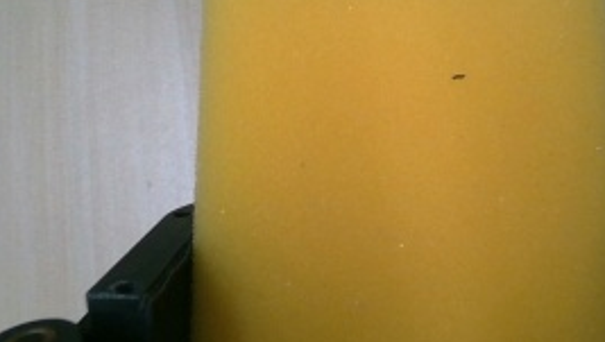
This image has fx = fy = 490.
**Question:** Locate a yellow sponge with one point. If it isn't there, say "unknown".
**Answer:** [404, 202]

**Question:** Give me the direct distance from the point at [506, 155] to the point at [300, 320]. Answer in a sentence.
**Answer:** My estimate is 4.0 centimeters.

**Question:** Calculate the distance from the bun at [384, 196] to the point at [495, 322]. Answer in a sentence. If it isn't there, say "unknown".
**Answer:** unknown

